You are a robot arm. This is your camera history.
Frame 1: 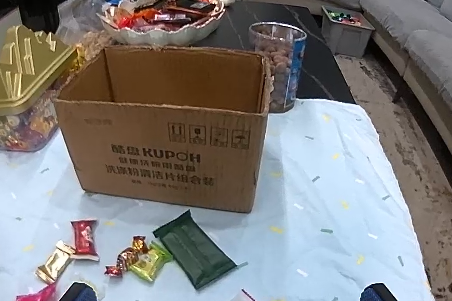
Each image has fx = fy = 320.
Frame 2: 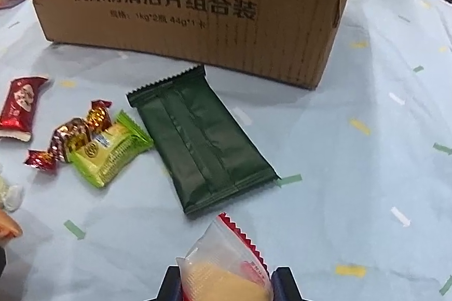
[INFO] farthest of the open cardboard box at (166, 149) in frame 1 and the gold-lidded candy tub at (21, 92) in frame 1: the gold-lidded candy tub
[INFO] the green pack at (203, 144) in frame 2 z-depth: 17.2 centimeters
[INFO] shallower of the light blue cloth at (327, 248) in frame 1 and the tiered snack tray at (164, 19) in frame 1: the light blue cloth
